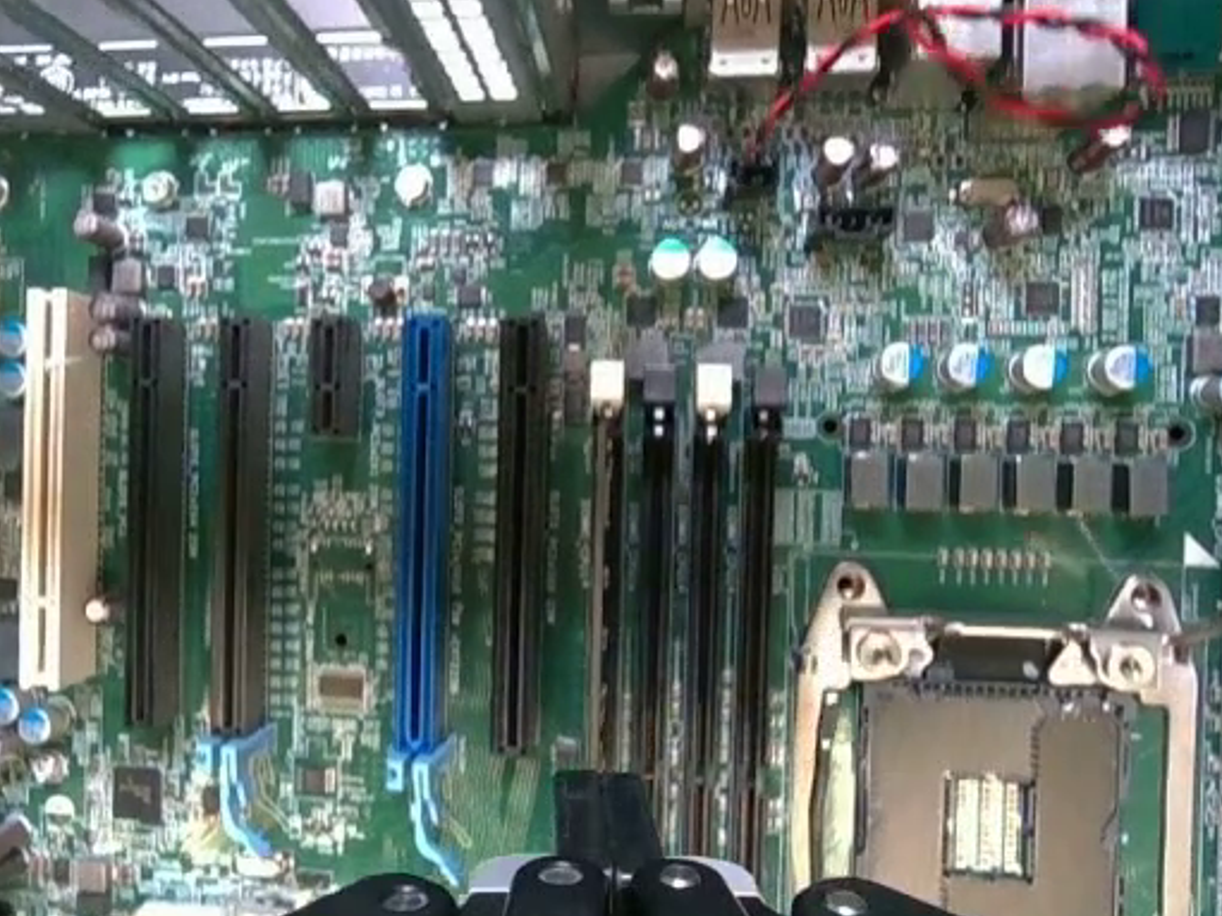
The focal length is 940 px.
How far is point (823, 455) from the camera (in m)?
0.193
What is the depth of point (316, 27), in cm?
16.2
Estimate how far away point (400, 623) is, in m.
0.197
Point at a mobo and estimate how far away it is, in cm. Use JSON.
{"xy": [477, 242], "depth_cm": 20.3}
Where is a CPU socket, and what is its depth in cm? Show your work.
Location: (991, 780)
Opposite edges: (792, 769), (1193, 786)
Span in the image = sqrt((1193 - 792)^2 + (786 - 769)^2) = 401 px
Physical span ≈ 7.7 cm
Distance = focal length * physical span / span in the image = 940 * 7.7 / 401 = 18.0 cm
